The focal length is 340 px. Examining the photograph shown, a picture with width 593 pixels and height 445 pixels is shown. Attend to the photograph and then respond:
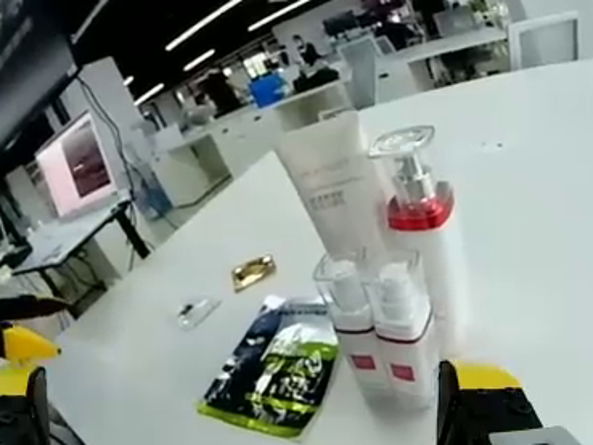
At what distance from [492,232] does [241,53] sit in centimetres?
566.1

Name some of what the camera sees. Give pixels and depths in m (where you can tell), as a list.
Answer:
- tall white tube [323, 190]: 0.216 m
- pump bottle [418, 243]

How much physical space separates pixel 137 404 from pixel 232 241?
34.7cm

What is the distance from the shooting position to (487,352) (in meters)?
0.218

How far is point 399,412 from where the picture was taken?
21.0 centimetres

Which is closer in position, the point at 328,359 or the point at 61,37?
the point at 328,359

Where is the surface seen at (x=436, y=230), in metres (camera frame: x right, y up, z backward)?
(0.079, -0.005, -0.182)

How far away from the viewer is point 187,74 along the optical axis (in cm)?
487.9

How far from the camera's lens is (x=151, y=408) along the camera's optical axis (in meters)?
0.295

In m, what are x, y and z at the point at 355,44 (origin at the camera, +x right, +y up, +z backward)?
(0.672, 1.816, -3.148)

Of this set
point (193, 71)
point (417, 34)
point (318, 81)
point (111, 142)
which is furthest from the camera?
point (193, 71)

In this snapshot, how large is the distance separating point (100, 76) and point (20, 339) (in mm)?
4840

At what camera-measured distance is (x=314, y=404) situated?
24.3cm

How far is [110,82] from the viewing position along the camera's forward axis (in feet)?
12.808

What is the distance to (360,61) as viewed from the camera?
2135 millimetres

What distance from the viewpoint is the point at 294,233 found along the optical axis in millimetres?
531

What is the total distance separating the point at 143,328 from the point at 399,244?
402mm

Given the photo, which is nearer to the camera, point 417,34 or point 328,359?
point 328,359
